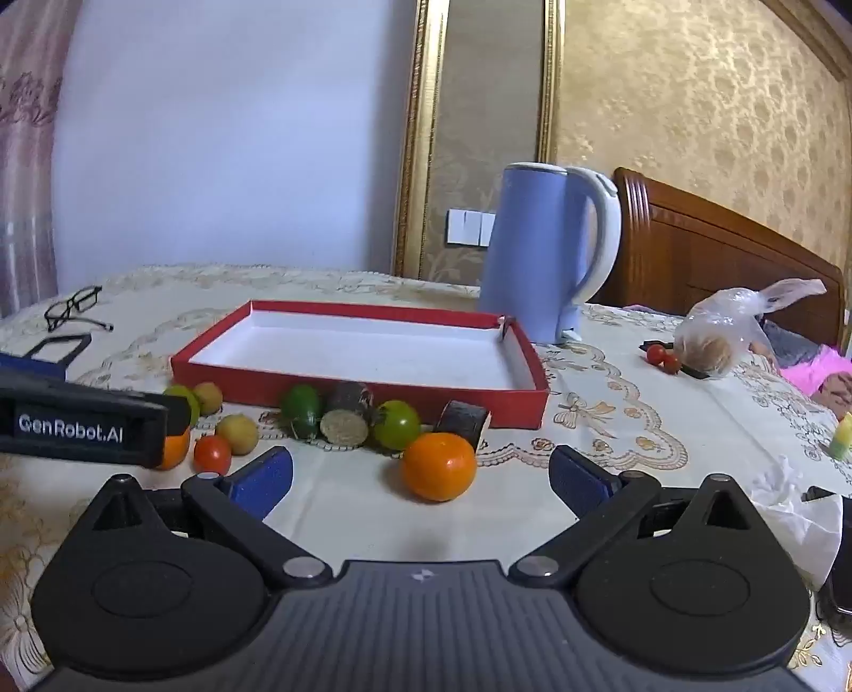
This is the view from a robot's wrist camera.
### What would you say the width of the green tomato at pixel (394, 428) is?
0.031 metres

### Estimate the true distance between the green tomato at pixel (394, 428) and the blue kettle at pixel (537, 277).
0.308 metres

### How much is the distance from the plastic bag at pixel (720, 328) to the small red tomato at pixel (211, 455)?
0.533 metres

